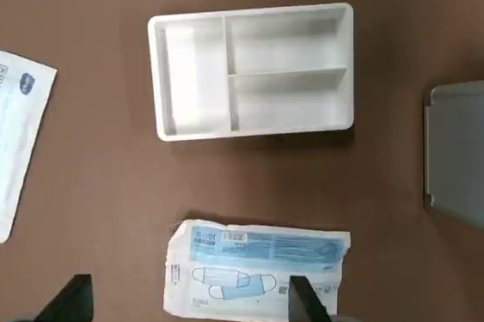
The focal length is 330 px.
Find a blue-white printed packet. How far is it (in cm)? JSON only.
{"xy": [227, 272], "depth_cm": 44.6}
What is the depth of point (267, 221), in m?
0.450
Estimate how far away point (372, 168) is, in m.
0.437
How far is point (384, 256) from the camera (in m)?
0.456
